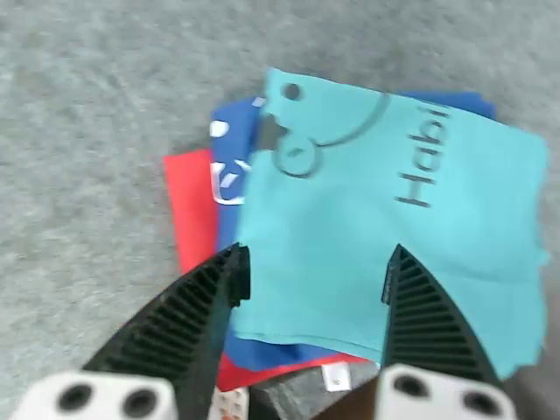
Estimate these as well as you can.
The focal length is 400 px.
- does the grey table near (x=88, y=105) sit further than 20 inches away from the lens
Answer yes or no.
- no
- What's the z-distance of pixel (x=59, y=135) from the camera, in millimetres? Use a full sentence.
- Pixel (x=59, y=135) has a depth from the camera of 247 millimetres.
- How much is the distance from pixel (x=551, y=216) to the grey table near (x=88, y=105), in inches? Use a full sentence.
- The actual distance between pixel (x=551, y=216) and the grey table near (x=88, y=105) is close to 12.9 inches.
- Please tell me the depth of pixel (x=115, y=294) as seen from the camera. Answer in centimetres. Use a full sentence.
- Pixel (x=115, y=294) has a depth from the camera of 26.4 centimetres.
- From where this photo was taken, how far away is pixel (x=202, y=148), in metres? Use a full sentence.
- From the viewpoint of this photo, pixel (x=202, y=148) is 0.257 metres away.
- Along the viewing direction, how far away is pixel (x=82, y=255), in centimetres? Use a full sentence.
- Relative to the camera, pixel (x=82, y=255) sits at a depth of 25.9 centimetres.
